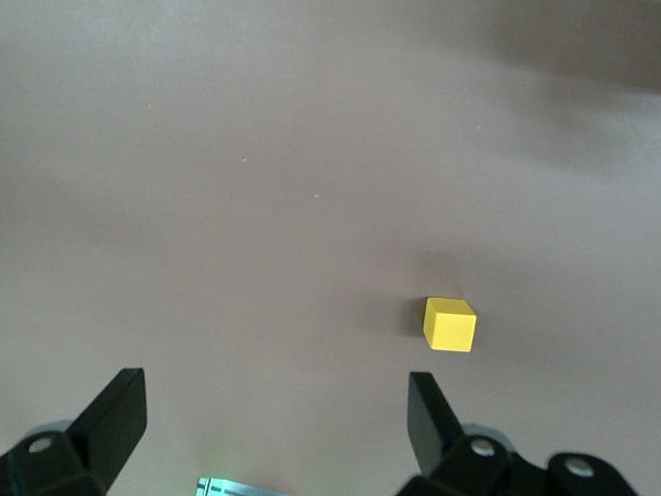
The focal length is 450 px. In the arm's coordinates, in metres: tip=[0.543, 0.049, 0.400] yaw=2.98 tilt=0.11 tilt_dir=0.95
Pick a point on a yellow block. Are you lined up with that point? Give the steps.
Yellow block: at (450, 323)
Going straight down, the gripper lands at: (313, 198)
Error right in the image ≈ 0.167 m
Error up in the image ≈ -0.148 m
Image right, in the arm's axes = (cos(yaw), sin(yaw)) = (cos(2.98), sin(2.98)) = (-0.987, 0.161)
Image up, in the arm's axes = (-sin(yaw), cos(yaw)) = (-0.161, -0.987)
Move = error right × image right + error up × image up = 0.167 × (-0.987, 0.161) + (-0.148) × (-0.161, -0.987) = (-0.141, 0.173) m
New position = tip + move = (0.543, 0.049) + (-0.141, 0.173) = (0.402, 0.222) m
Distance to move = √((-0.141)² + 0.173²) = 0.223 m
Lined up (within 0.02 m)? 0.223 ≥ 0.02, so no
